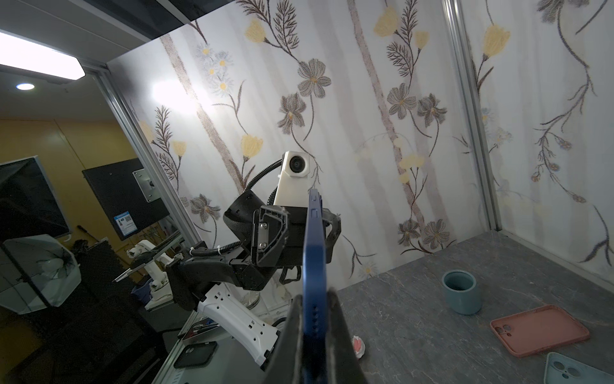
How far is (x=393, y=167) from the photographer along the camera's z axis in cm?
76.2

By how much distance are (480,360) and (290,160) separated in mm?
563

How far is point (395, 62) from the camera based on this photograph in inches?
26.77

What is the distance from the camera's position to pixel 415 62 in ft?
2.23

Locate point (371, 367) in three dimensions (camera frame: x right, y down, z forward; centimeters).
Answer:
(13.6, 41.9, 53.0)

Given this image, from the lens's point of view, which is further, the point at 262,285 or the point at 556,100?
the point at 556,100

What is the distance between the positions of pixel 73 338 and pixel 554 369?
76.83 inches

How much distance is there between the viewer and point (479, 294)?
0.55 metres

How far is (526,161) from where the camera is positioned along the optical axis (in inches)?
24.19

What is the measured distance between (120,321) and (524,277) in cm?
191.3

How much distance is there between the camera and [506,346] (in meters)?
0.46

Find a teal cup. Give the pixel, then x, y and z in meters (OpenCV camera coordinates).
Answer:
(461, 292), at (0.357, 0.247, 0.530)

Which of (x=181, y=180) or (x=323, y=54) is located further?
(x=181, y=180)

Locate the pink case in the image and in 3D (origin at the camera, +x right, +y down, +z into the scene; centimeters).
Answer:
[538, 329], at (47.8, 29.2, 46.4)

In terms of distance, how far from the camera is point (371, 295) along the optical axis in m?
0.73

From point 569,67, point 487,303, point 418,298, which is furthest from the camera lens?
point 418,298

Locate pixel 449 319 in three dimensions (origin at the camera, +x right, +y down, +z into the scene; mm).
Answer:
(345, 326, 558)

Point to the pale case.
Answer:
[578, 369]

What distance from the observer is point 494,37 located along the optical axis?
1.873 ft

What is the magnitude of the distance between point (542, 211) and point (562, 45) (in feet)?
1.34
